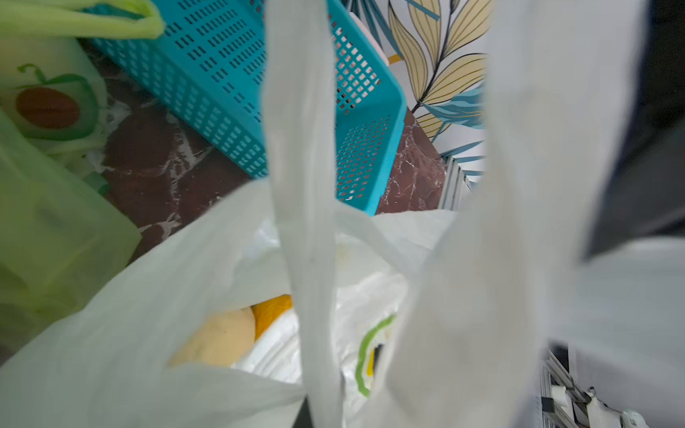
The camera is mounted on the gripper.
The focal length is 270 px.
Question: Distance between pixel (146, 179) and pixel (376, 56) please
[inches] No need to be exact. Digits only.
Answer: 13

Question: Estimate the camera's range to pixel (146, 179). [inches] No need to be exact. Digits only.
Answer: 10

Question: What distance separates pixel (148, 89) from pixel (587, 423)? [inches] No need to be exact. Digits only.
Answer: 49

